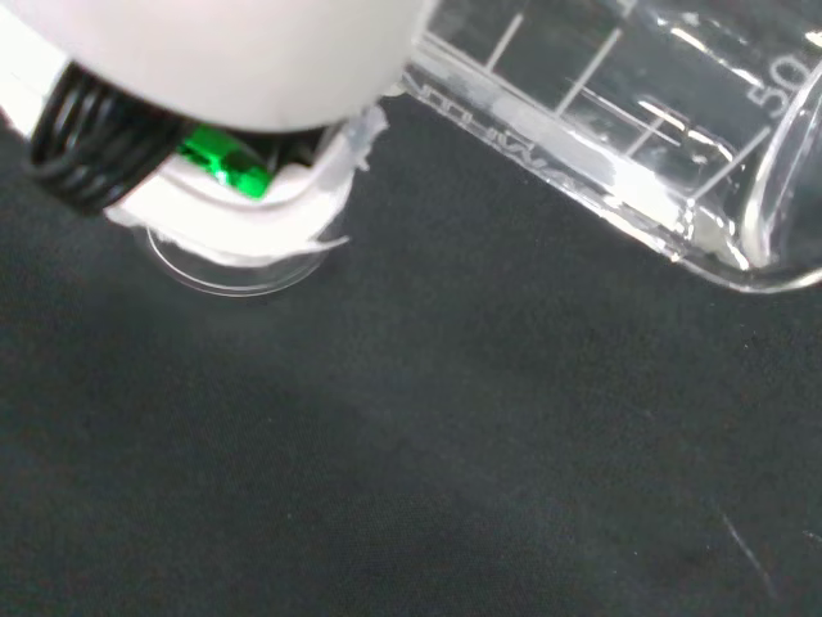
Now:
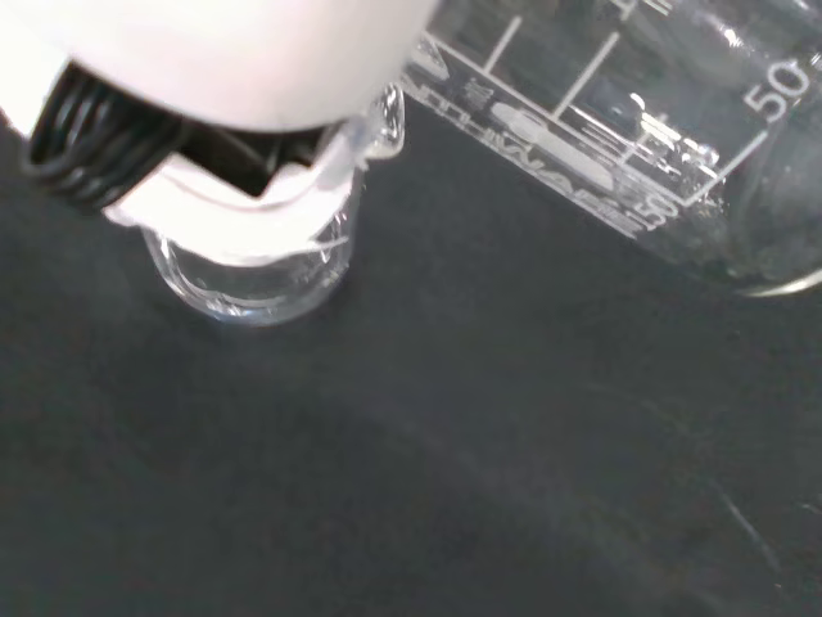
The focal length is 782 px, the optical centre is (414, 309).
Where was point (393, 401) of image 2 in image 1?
[373, 394]
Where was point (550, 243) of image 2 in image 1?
[548, 242]
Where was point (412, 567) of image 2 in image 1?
[382, 572]
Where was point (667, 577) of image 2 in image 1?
[658, 601]
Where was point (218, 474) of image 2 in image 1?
[178, 459]
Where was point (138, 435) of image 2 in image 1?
[93, 411]
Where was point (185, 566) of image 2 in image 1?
[133, 555]
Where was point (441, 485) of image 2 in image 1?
[418, 486]
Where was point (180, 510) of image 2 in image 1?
[132, 495]
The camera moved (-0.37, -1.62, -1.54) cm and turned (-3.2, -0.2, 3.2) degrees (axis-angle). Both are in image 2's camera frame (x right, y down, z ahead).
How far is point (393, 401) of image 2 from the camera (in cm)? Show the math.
Match in image 1: (373, 394)
Lens distortion: small
Corrected for the turn = (373, 394) rotated by (3.2, 0.2, -3.2) degrees = (379, 352)
Parallax in y = 352 - 401 = -49 px
Pixels from centre = 352 - 309 = 43 px
Depth = (focal length * move down - pixels from centre * move ahead) / parallax = (782 * (-1.62) - 43 * (-1.54)) / (-49) = (-1266.84 - (-66.22)) / (-49) = -1200.62 / (-49) = 24.5 cm
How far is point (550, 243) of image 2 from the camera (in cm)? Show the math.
Match in image 1: (548, 242)
Lens distortion: small
Corrected for the turn = (548, 242) rotated by (3.2, 0.2, -3.2) degrees = (547, 190)
Parallax in y = 190 - 243 = -53 px
Pixels from centre = 190 - 309 = -119 px
Depth = (focal length * move down - pixels from centre * move ahead) / parallax = (782 * (-1.62) - (-119) * (-1.54)) / (-53) = (-1266.84 - 183.26) / (-53) = -1450.1 / (-53) = 27.4 cm
